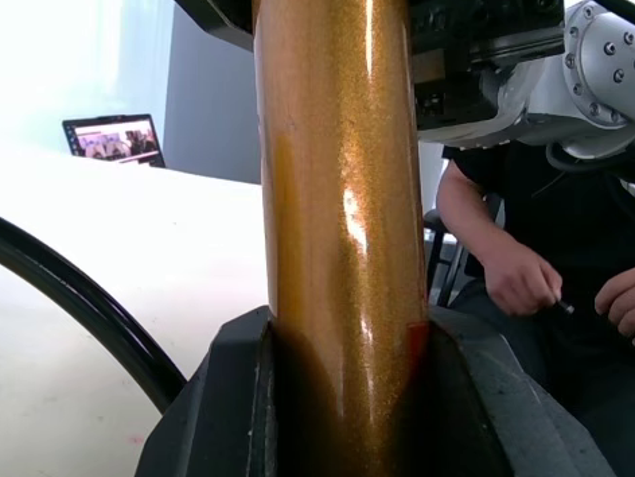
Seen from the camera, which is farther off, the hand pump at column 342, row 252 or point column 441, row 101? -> Comparing point column 441, row 101 and the hand pump at column 342, row 252, the more distant object is point column 441, row 101.
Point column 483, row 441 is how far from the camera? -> From the viewpoint of this photo, point column 483, row 441 is 6.0 centimetres away.
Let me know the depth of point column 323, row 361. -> The camera is separated from point column 323, row 361 by 7.7 centimetres.
